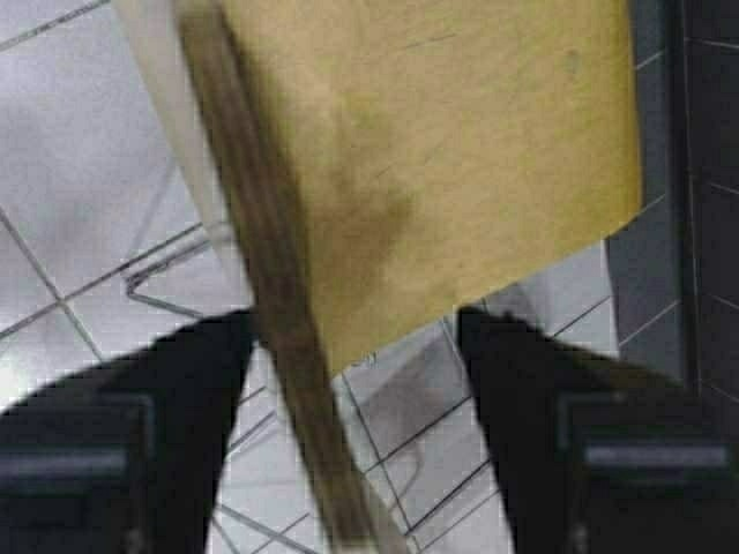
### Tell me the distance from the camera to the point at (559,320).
132.7 centimeters

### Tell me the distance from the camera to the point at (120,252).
92.3 centimeters

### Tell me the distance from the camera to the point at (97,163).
87.0 centimeters

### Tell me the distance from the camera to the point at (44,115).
82.3 centimeters

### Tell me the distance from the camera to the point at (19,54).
78.8 centimeters

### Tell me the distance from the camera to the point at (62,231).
87.9 centimeters

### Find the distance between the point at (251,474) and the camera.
117.2 centimeters

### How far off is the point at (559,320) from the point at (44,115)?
87.6 centimeters

